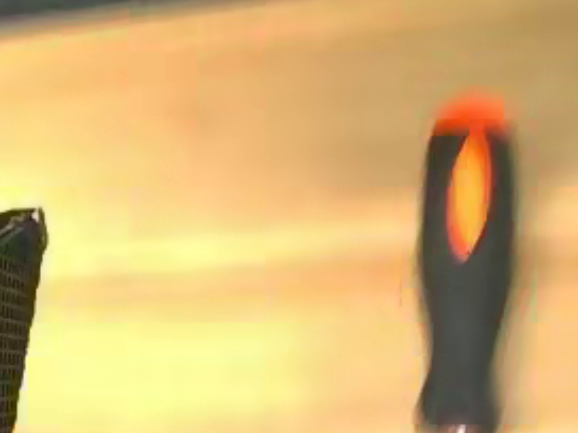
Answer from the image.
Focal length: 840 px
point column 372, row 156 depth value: 25.0 cm.
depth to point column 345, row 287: 23.2 cm.
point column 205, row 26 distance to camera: 29.0 cm.
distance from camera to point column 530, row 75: 25.2 cm.
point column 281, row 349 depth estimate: 22.8 cm.
